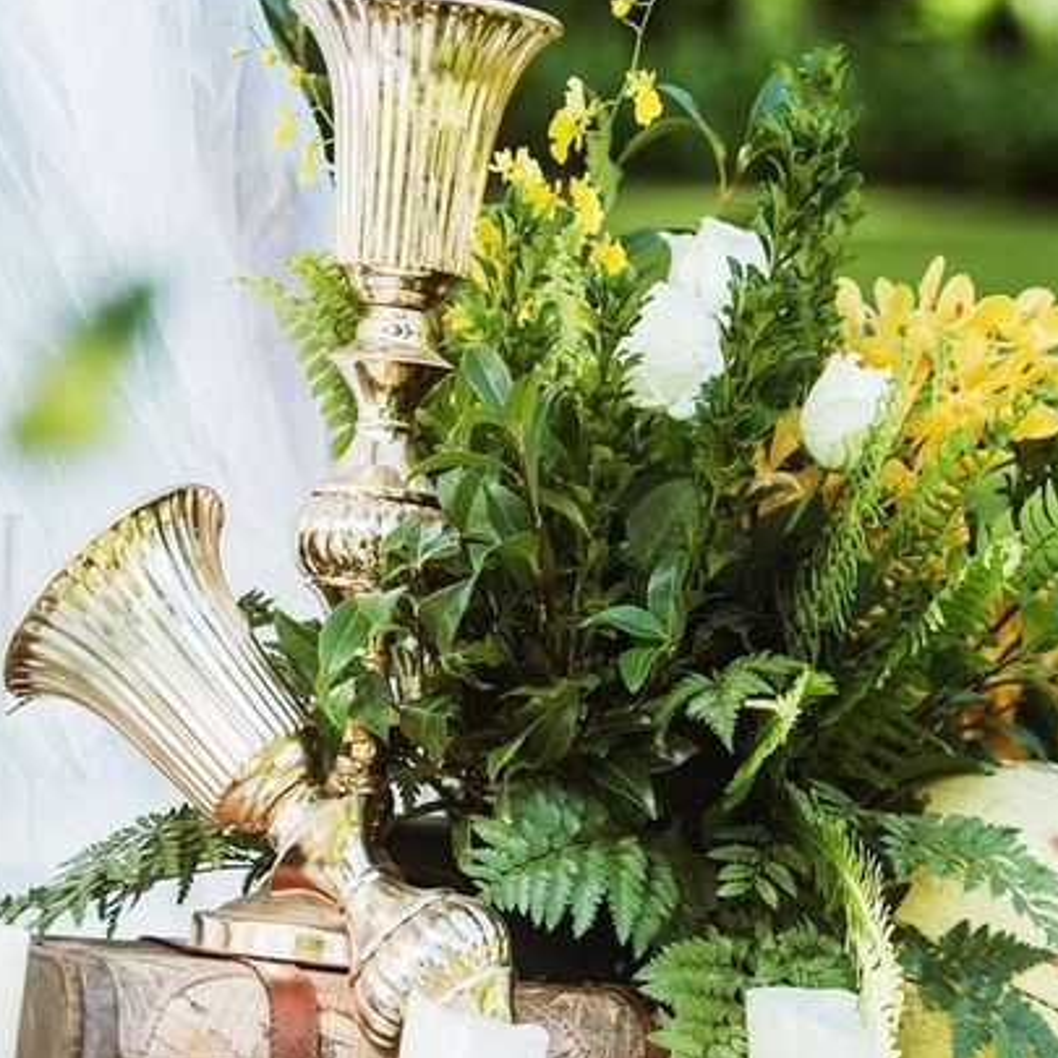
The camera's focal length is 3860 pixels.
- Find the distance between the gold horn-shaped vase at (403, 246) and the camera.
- approx. 209 cm
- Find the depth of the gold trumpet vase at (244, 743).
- approx. 208 cm
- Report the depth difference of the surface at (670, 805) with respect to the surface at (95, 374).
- approx. 111 cm
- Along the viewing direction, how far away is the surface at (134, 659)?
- approx. 206 cm
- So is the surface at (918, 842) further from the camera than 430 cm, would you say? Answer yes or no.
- no
